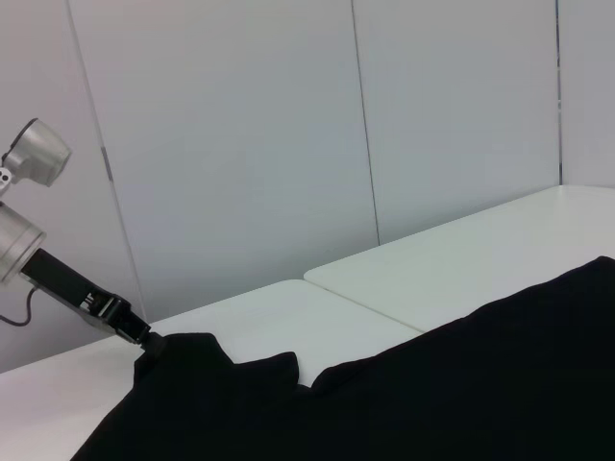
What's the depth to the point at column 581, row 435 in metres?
0.416 m

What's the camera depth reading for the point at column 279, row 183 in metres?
0.873 m

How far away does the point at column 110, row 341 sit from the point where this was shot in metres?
0.712 m

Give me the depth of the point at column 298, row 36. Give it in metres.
0.835 m

